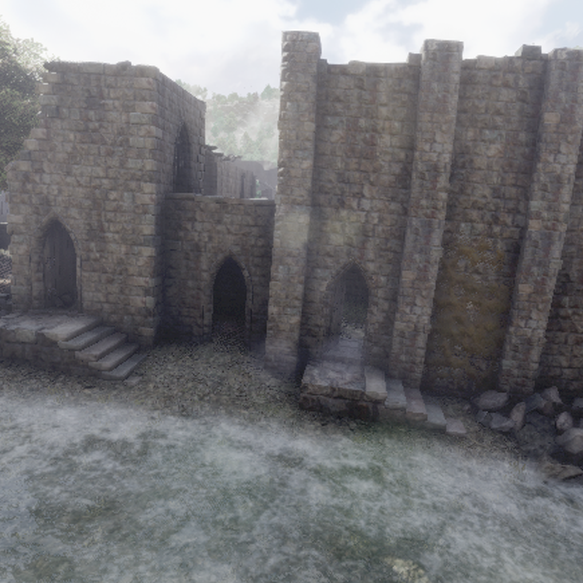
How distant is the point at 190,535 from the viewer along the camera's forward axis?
1059 centimetres

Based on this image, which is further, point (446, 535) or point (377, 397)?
point (377, 397)

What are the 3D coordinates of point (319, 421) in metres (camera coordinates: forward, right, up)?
(15.08, 1.02, -4.54)

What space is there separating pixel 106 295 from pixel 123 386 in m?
4.18

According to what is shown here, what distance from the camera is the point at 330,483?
1263 cm

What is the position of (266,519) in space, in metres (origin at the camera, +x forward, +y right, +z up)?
(11.26, -0.63, -5.89)

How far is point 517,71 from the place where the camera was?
14403 mm

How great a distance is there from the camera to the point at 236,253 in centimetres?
1813

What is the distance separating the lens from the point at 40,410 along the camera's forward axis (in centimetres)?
1432

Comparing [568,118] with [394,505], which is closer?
[394,505]

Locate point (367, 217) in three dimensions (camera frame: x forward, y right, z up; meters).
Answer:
(16.20, 2.95, 2.83)

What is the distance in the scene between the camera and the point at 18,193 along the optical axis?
1758 centimetres

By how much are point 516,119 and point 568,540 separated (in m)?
13.3

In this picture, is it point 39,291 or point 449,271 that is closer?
point 449,271

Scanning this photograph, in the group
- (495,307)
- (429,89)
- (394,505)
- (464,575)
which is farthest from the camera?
(495,307)

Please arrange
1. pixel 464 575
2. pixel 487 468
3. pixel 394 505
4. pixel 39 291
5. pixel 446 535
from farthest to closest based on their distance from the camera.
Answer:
1. pixel 39 291
2. pixel 487 468
3. pixel 394 505
4. pixel 446 535
5. pixel 464 575

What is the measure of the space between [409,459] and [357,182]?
9.86 m

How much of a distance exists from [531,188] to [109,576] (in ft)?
55.1

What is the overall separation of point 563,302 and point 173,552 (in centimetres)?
1520

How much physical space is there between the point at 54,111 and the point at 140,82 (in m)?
3.56

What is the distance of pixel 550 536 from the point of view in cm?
1153

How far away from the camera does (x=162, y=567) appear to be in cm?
973

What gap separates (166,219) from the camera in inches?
717
